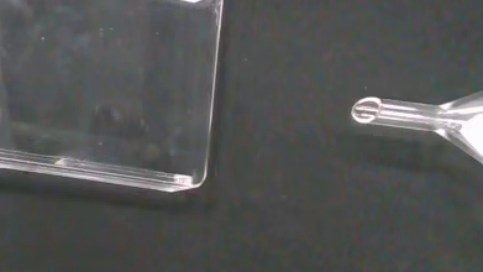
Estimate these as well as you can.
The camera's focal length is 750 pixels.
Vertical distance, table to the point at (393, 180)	0 centimeters.
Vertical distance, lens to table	29 centimeters.
